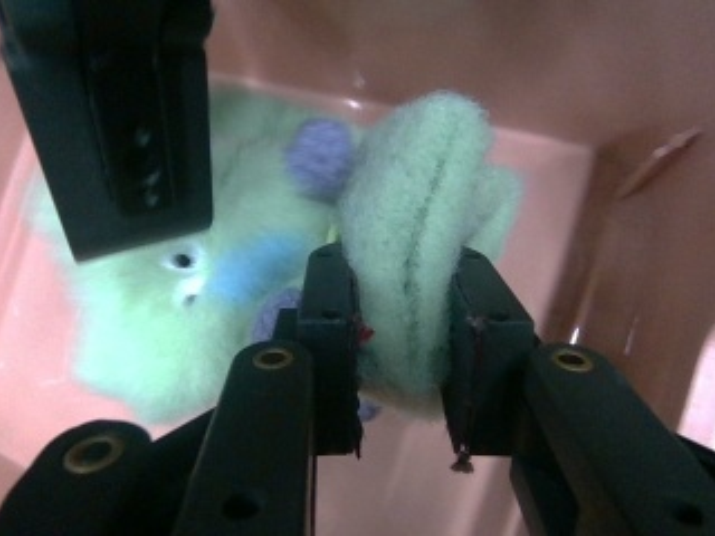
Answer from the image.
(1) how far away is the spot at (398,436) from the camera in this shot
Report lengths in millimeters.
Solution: 152 millimeters
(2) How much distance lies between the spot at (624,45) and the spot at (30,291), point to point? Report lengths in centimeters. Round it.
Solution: 23 centimeters
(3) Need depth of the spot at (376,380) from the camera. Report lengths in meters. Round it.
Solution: 0.09 meters
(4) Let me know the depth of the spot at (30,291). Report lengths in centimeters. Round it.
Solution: 20 centimeters
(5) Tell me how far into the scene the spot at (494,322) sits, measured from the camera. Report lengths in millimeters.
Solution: 73 millimeters
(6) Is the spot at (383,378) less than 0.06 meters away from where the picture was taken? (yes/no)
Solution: No
